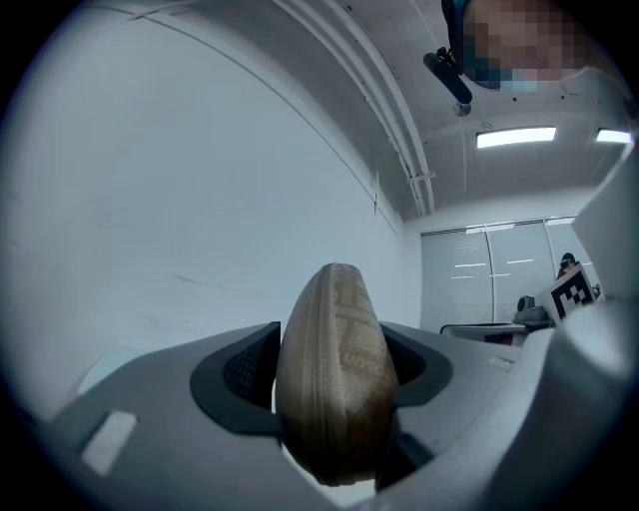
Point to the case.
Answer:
(334, 379)

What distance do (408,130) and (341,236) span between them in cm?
127.7

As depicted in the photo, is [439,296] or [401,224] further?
[401,224]

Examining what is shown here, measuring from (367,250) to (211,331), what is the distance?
1.161 metres

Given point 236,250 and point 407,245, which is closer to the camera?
point 236,250

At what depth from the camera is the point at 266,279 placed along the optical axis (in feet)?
1.837

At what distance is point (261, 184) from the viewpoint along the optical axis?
562 mm

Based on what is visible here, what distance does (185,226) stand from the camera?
36.1 cm

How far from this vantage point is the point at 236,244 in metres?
0.483

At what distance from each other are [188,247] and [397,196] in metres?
2.782

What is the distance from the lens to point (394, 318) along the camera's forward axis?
1.757 meters

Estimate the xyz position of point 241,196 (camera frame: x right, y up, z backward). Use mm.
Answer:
(-293, 214, -500)

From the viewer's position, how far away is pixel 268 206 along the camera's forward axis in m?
0.585

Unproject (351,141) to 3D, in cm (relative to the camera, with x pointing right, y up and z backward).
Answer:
(31.2, 112.4, -128.2)

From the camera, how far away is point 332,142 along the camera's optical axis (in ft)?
3.207

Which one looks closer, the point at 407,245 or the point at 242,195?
the point at 242,195

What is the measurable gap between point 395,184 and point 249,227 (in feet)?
8.610

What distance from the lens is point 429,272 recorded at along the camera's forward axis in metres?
1.987
